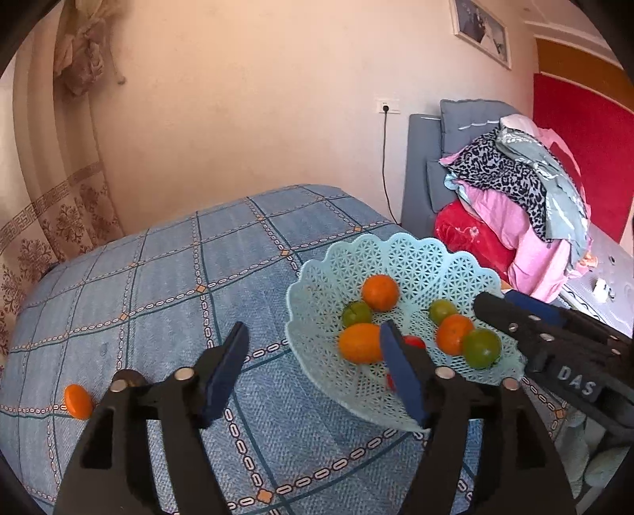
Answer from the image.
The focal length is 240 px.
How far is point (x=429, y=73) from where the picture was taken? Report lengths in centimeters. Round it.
about 111 centimetres
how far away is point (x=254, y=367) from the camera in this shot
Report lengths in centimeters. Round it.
about 21 centimetres
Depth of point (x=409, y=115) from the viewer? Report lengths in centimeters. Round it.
about 125 centimetres
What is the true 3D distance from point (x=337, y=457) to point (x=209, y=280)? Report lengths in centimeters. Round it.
about 26 centimetres
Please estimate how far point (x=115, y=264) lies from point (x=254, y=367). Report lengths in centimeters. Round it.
about 36 centimetres
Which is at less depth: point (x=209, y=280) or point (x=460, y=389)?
point (x=460, y=389)
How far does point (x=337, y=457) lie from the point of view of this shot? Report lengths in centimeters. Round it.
about 14 centimetres
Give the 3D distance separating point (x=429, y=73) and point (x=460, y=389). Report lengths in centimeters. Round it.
about 180 centimetres
